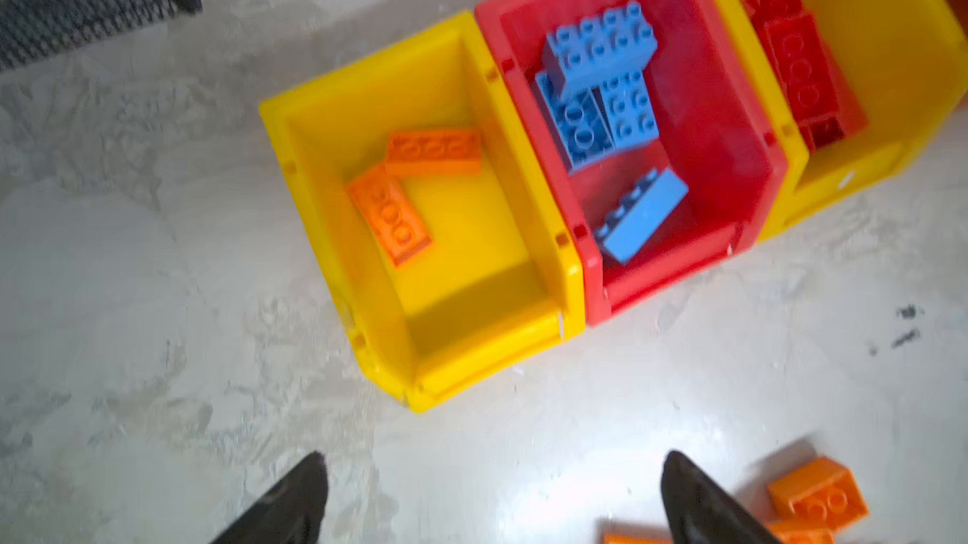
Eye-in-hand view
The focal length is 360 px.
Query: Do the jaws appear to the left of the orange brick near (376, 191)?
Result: no
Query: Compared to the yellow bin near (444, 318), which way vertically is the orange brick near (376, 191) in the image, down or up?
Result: up
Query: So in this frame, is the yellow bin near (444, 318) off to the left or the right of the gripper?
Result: left
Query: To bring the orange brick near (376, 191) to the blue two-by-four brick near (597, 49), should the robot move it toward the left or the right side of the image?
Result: right
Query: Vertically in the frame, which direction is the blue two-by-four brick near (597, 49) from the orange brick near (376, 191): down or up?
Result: up
